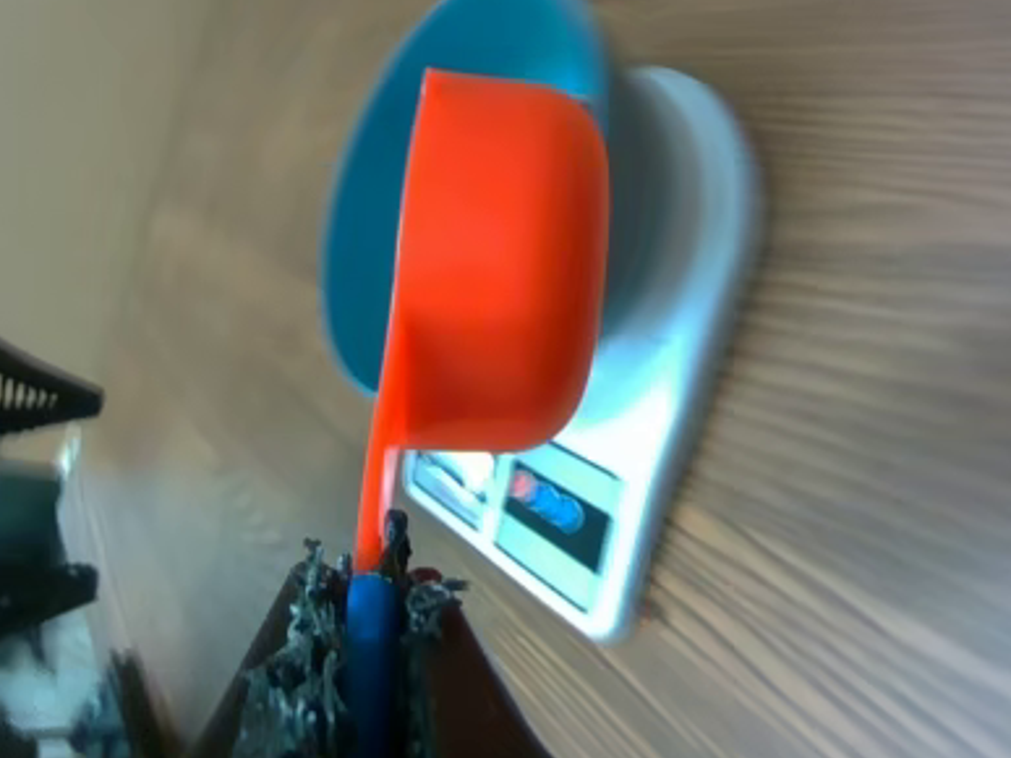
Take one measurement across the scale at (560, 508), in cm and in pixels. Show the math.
Physical size ≈ 19.8 cm
Edge pixels: (504, 569), (746, 145)
Apparent size = √((746 − 504)² + (569 − 145)²) = 488 px
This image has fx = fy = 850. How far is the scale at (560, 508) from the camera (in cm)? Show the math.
Depth = focal length × physical size / apparent size = 850 × 19.8 / 488 = 34.5 cm
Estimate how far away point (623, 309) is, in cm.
29.6
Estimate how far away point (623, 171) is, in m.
0.264
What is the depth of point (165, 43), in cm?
103.6
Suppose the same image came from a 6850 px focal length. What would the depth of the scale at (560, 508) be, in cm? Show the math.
Depth = focal length × physical size / apparent size = 6850 × 19.8 / 488 = 277.9 cm
